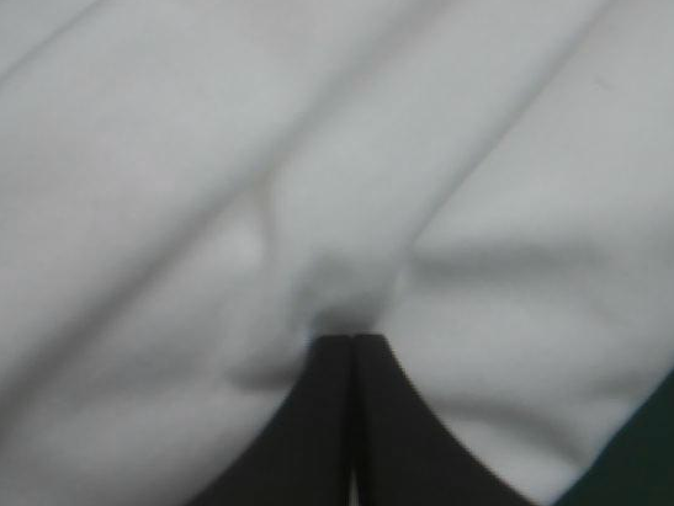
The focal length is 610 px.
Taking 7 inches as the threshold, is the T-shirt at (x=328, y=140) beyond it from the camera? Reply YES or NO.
NO

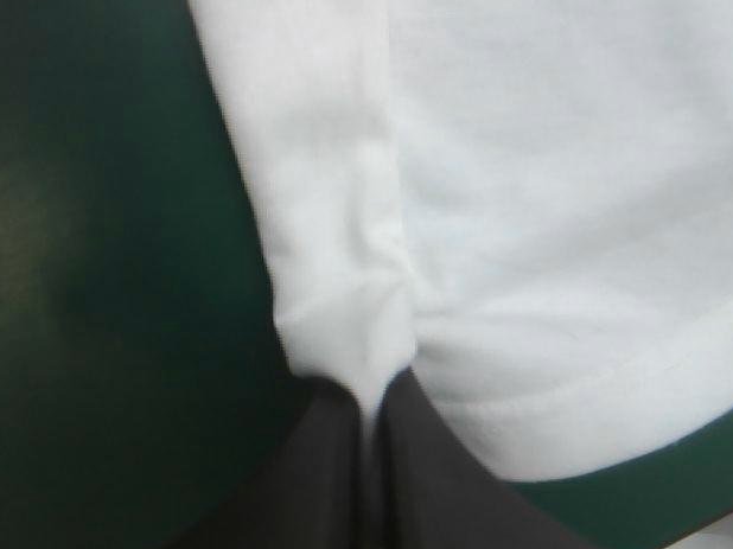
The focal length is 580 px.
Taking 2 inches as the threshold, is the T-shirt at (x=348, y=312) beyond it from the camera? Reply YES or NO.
YES

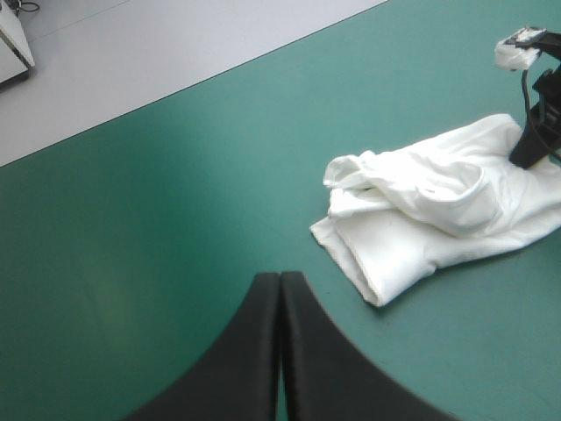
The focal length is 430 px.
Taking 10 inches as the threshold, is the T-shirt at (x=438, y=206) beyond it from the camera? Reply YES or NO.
YES

